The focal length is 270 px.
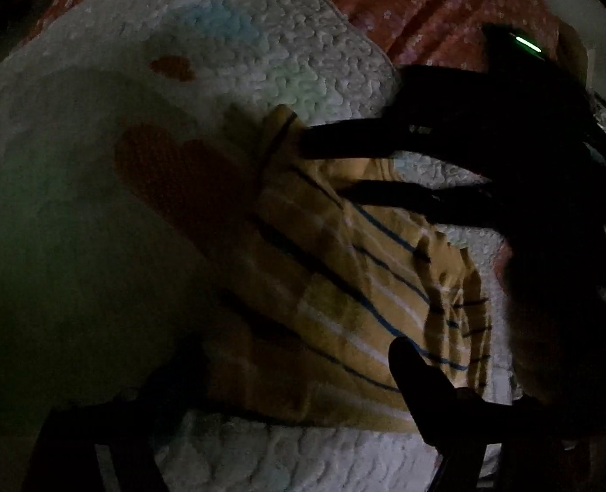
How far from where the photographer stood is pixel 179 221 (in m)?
0.136

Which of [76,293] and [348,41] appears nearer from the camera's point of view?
[76,293]

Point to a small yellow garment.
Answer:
(356, 287)

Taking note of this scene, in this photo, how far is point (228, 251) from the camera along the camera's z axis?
0.148 m

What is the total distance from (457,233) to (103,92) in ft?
1.795

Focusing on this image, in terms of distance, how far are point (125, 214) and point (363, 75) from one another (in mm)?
322

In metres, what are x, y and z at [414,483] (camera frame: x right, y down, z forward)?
(0.103, 0.211, 0.154)

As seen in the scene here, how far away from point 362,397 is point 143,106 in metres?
0.247

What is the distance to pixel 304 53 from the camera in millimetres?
264

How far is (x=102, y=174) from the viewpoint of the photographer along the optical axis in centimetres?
11.4

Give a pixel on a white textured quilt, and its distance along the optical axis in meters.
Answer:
(196, 52), 0.208 meters

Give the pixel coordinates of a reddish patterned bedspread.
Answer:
(423, 13)

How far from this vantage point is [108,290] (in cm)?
9.3

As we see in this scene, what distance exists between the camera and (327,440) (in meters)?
0.123

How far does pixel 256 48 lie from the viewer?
0.245 metres

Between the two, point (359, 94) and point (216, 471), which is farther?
point (359, 94)

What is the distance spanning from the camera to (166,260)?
119 millimetres

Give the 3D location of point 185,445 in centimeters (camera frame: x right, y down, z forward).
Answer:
(-5.1, 8.5, 8.4)

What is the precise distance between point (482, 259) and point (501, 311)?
11.06 inches

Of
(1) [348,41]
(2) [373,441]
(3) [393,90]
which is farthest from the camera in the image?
(3) [393,90]
